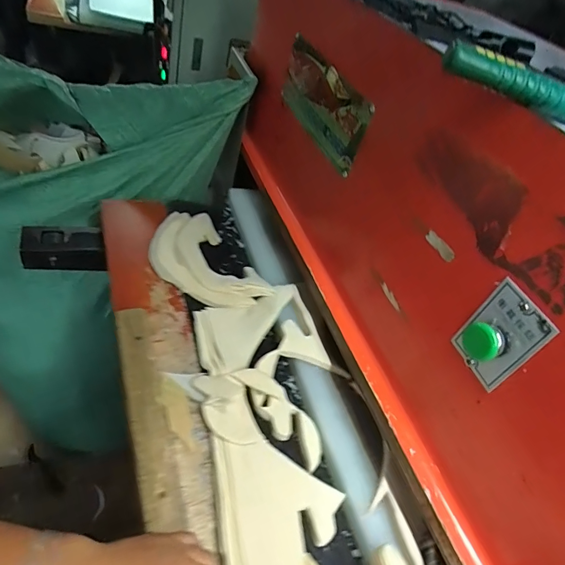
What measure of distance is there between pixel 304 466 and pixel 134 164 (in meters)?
0.635

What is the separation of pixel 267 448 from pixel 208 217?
1.509ft

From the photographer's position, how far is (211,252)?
0.747m

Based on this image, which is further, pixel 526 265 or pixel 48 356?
pixel 48 356

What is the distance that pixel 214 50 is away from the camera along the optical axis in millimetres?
1150

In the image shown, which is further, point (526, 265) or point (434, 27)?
point (434, 27)

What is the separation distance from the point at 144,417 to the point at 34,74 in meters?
0.691

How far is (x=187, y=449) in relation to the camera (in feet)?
1.589

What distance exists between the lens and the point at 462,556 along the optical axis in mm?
391

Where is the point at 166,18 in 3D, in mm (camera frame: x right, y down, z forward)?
(-321, -732, 1128)

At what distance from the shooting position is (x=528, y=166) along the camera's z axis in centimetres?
32.7

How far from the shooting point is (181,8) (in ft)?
3.442

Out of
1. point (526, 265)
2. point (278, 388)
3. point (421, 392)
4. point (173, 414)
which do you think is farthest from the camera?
point (421, 392)

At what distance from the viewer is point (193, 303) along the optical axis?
64.4 centimetres

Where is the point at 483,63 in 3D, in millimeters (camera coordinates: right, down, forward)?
(155, -169, 314)

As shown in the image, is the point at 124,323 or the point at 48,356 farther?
the point at 48,356

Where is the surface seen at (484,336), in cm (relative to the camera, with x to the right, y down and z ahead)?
(17.4, 4.7, 35.0)

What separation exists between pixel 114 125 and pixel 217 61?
52.7cm

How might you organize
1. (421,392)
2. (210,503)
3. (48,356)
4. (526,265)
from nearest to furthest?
(526,265), (210,503), (421,392), (48,356)

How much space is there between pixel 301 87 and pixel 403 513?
65.1 cm

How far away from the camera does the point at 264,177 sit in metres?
0.871

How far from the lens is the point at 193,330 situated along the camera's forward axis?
0.607 meters

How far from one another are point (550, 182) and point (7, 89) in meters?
0.891
